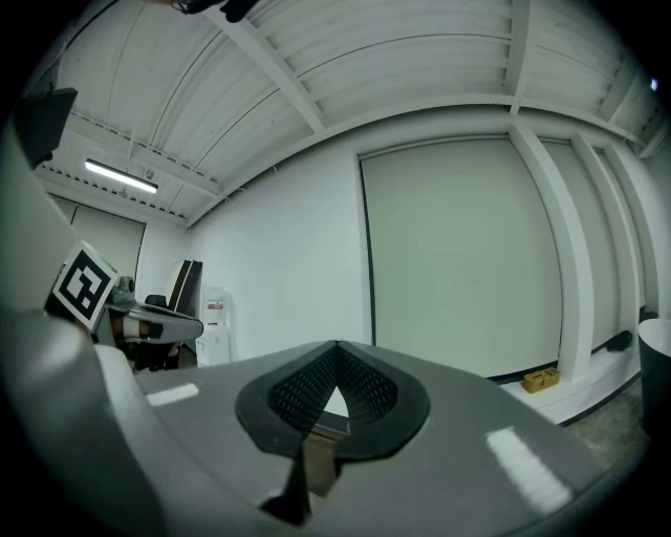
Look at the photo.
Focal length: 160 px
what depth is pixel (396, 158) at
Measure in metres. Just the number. 1.22
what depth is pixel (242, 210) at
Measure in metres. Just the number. 1.75
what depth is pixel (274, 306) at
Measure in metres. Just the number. 1.25
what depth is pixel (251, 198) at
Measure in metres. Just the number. 1.72
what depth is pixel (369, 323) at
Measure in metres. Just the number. 1.06
